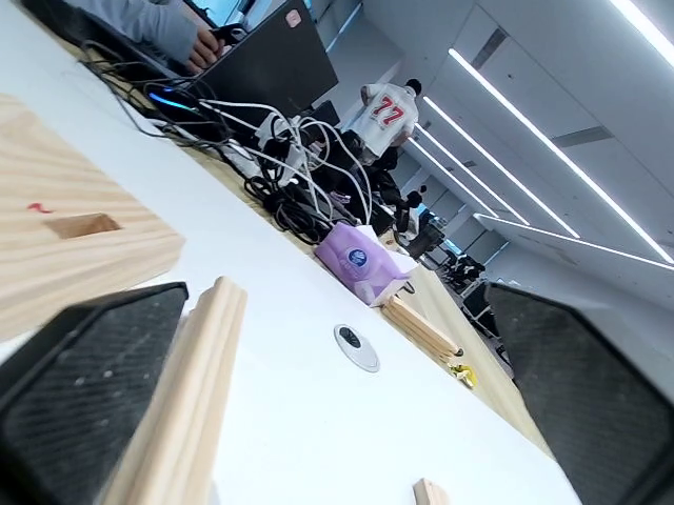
The picture puts point <33, 41> at a depth of 334 millimetres.
The distance between the camera and point <419, 295> comes out to 838 millimetres.
The picture puts point <111, 88> at a depth of 391 millimetres.
In camera coordinates, point <182, 68> has a depth of 686 millimetres.
Point <218, 359> has a depth from the camera of 146 millimetres.
The actual distance between point <118, 385> and point <33, 41> is close to 477 millimetres.
The camera depth at point <7, 134> is 157 millimetres.
The estimated distance from point <218, 359> to point <182, 68> is 770 millimetres.
